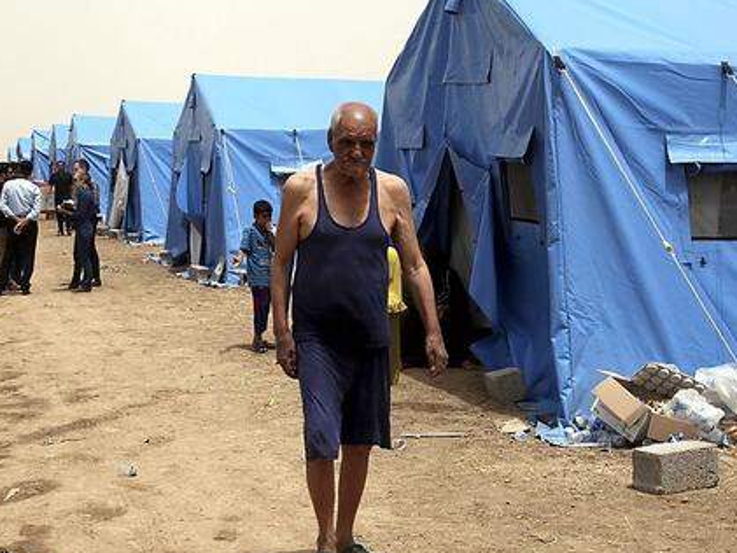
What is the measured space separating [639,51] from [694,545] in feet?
13.7

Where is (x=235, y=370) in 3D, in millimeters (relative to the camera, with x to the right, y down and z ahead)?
(-1181, 831, 9879)

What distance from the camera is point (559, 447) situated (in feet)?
24.1

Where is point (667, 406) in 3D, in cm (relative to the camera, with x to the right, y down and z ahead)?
(199, 87, 743)

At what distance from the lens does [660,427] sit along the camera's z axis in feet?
23.5

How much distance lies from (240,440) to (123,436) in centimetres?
79

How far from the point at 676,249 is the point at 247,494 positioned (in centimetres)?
386

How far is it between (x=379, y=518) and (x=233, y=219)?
12.1 meters

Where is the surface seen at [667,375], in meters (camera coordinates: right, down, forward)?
(2.04, 0.68, 7.64)

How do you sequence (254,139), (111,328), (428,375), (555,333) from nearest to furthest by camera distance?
(555,333) < (428,375) < (111,328) < (254,139)

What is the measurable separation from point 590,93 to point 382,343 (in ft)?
13.6

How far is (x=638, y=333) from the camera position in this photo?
8.12 m

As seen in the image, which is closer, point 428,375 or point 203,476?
point 203,476

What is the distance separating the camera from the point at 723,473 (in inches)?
264

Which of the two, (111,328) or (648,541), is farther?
(111,328)

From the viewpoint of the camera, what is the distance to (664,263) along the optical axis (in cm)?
816

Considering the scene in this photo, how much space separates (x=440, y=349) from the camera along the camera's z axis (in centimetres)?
479

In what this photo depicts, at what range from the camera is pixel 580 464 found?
22.7 ft

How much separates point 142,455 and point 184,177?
13.1 m

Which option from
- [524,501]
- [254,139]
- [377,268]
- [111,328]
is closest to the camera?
[377,268]

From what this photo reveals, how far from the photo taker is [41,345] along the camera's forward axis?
11077 mm

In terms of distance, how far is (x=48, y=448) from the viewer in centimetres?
707
